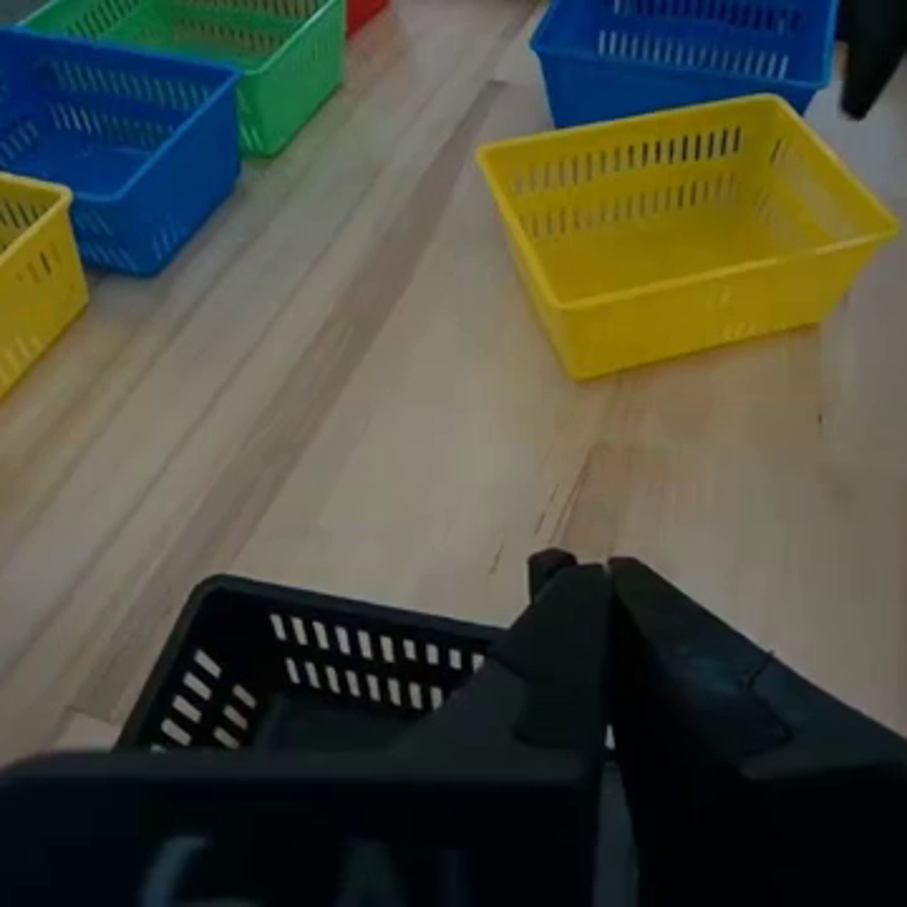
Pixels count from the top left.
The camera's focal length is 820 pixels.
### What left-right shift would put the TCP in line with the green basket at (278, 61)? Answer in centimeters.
That's 15 cm left.

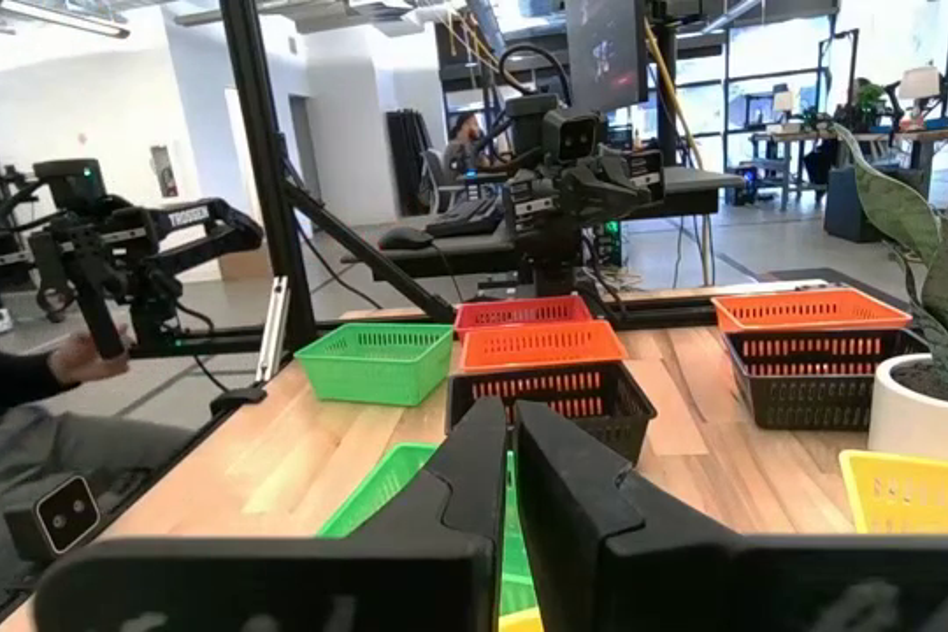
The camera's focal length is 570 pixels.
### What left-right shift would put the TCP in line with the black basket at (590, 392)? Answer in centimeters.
That's 11 cm right.

